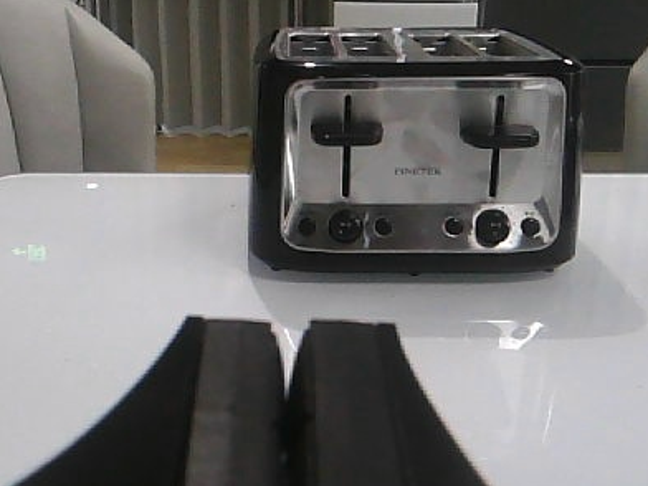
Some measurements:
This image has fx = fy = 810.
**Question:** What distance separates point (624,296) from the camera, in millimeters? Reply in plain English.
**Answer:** From the viewpoint of this photo, point (624,296) is 633 millimeters away.

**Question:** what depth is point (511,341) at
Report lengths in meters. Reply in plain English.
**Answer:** The estimated depth of point (511,341) from the camera is 0.564 meters.

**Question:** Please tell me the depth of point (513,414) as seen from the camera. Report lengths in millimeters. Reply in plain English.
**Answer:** Point (513,414) lies at roughly 484 millimeters from the camera.

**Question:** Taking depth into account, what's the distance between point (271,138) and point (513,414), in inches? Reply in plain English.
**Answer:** In the real scene, point (271,138) and point (513,414) are separated by 10.4 inches, point to point.

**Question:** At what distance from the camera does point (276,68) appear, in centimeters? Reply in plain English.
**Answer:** The depth of point (276,68) is 60.5 centimeters.

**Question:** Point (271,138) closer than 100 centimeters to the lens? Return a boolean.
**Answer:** true

